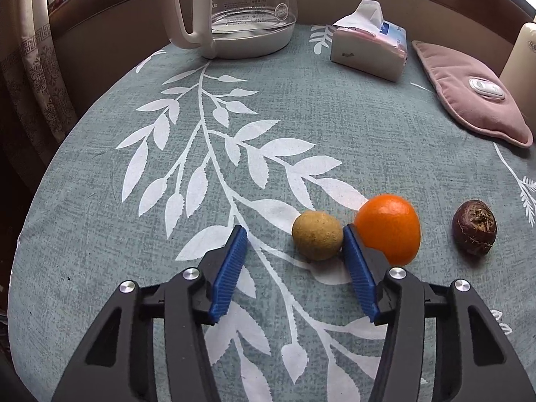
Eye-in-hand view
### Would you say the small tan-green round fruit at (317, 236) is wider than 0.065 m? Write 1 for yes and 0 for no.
0

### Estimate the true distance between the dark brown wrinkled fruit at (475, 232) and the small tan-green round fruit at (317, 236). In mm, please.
About 106 mm

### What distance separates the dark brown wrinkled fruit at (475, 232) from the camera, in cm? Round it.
About 11 cm

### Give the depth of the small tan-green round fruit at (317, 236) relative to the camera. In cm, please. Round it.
About 11 cm

